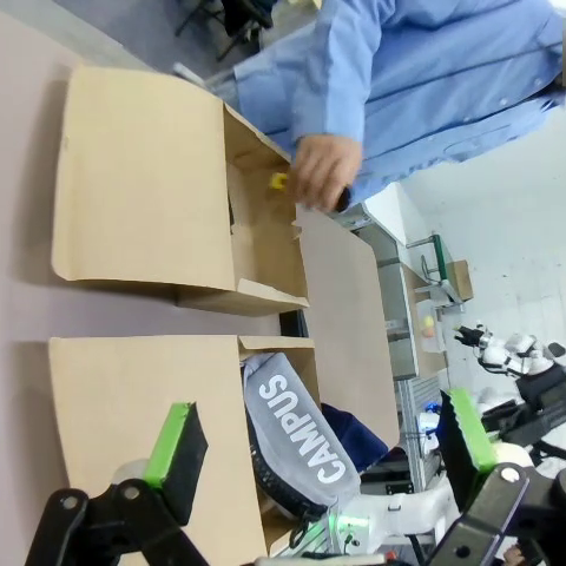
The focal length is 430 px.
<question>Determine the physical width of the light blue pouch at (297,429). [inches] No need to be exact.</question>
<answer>4 in</answer>
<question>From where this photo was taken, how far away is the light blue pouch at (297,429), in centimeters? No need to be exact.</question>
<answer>51 cm</answer>
